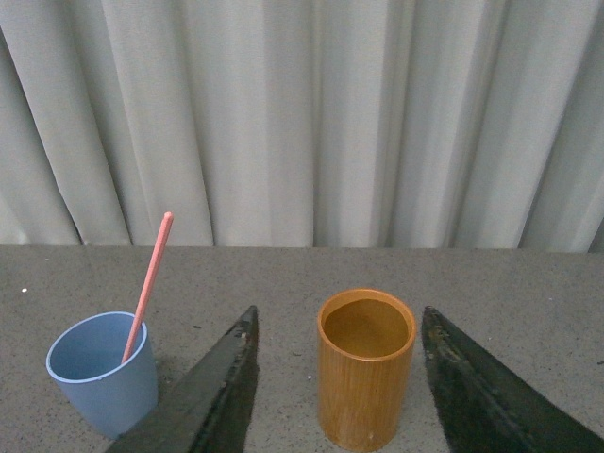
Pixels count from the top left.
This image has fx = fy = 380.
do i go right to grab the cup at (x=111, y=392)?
No.

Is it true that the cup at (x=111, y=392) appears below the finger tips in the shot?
Yes.

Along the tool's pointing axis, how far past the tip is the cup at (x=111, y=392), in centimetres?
11.1 cm.

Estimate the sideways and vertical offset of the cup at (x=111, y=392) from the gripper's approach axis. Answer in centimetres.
Left 15.6 cm / down 18.3 cm.

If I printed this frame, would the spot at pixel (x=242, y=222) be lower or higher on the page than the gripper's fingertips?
Higher.

